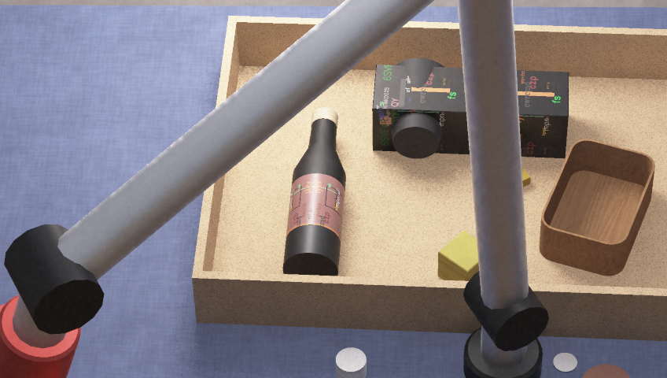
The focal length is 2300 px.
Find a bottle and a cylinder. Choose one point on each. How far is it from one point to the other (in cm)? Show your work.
Bottle: at (316, 203), depth ≈ 250.3 cm
Cylinder: at (351, 363), depth ≈ 240.6 cm
Difference across the image ≈ 17.1 cm
Depth difference = 250.3 − 240.6 = 9.7 cm
Distance = √(difference across the image² + depth difference²) = √(17.1² + 9.7²) = 19.7 cm
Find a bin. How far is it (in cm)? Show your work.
Location: (596, 207)
Edge pixels: (552, 189), (640, 224)
Span in the image = √((640 − 552)² + (224 − 189)²) = 95 px
Actual span ≈ 10.4 cm
Depth = focal length × actual span / span in the image = 2300 × 10.4 / 95 = 251.8 cm
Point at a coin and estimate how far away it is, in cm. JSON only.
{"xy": [565, 362], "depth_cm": 242.6}
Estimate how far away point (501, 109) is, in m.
2.081
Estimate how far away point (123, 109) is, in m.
2.693
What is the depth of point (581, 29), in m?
2.660
